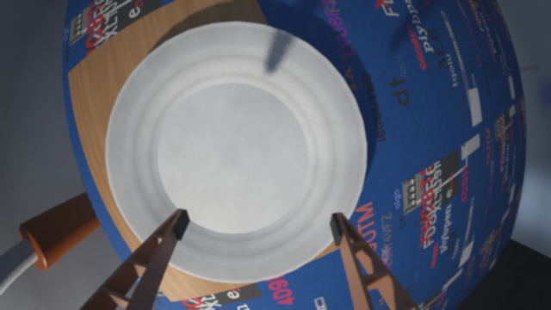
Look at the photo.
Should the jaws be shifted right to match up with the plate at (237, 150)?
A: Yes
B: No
B
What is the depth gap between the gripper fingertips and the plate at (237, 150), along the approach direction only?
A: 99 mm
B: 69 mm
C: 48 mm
B
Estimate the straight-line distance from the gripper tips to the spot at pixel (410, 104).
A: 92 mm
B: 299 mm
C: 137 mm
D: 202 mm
D
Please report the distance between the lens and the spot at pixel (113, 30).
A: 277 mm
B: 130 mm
B
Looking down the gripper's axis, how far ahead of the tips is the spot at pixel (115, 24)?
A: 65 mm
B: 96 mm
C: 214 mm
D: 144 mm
B
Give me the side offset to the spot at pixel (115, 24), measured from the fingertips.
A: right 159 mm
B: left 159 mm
B
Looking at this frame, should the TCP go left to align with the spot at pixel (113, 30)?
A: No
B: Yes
B
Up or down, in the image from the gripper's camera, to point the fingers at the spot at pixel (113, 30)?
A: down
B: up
B
